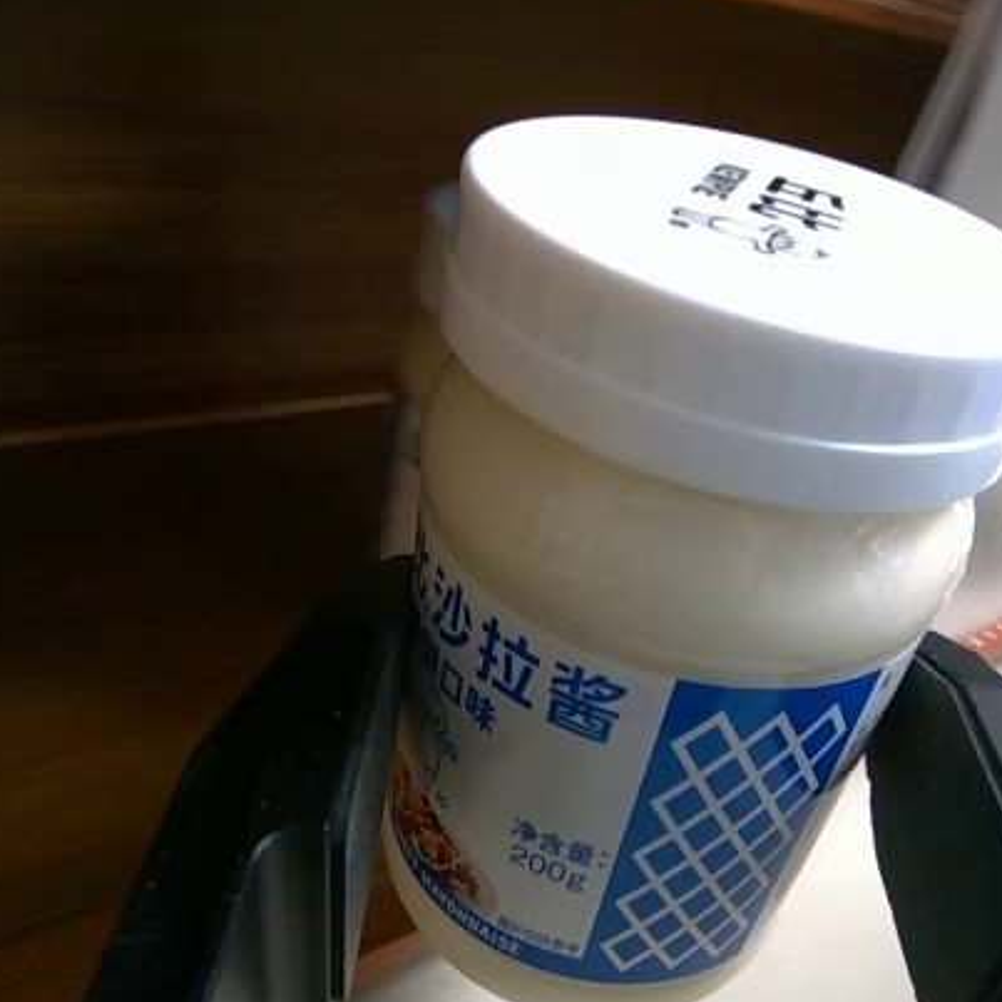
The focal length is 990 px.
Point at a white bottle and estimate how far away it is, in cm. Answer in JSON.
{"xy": [754, 369], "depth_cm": 6.1}
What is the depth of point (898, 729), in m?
0.096
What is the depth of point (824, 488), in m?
0.065
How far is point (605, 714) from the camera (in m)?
0.079
